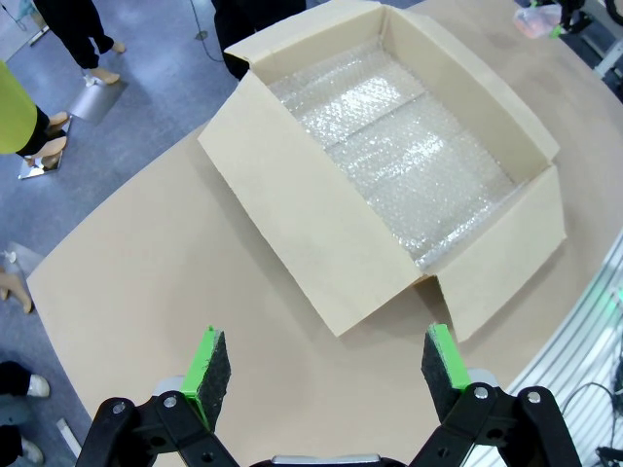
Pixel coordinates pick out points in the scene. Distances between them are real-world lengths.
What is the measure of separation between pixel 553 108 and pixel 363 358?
0.577m

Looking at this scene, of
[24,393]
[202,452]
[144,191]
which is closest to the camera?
[202,452]

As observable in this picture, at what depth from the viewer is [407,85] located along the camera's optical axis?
1.731ft

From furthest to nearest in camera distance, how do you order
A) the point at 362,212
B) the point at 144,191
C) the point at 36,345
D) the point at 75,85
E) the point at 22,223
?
the point at 75,85 → the point at 22,223 → the point at 36,345 → the point at 144,191 → the point at 362,212

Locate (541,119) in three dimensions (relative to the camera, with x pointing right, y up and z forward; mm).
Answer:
(424, 221, 527)

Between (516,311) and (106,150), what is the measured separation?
177.0 cm

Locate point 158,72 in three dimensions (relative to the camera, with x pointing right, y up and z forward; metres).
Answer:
(-0.825, 0.898, 1.634)

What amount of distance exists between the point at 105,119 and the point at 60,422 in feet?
4.984

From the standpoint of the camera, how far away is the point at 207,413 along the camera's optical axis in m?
0.104

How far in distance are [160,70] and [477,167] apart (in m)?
1.759

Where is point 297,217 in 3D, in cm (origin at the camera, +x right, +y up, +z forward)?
(-1.6, 2.6, 41.5)

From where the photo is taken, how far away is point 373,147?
50.0 centimetres

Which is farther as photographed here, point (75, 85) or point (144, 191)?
point (75, 85)

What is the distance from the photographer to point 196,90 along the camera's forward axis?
1581 millimetres

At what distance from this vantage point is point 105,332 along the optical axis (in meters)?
0.437

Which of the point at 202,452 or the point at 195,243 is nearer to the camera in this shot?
the point at 202,452

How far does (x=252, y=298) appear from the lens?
0.450 metres

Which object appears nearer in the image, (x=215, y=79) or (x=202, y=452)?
(x=202, y=452)

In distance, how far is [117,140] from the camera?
1.519 metres

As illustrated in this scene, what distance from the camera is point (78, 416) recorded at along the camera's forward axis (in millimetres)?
1179

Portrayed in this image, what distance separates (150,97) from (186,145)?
1.372 m

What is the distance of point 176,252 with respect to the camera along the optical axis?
46.7 cm

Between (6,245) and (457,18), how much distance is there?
2.158 meters
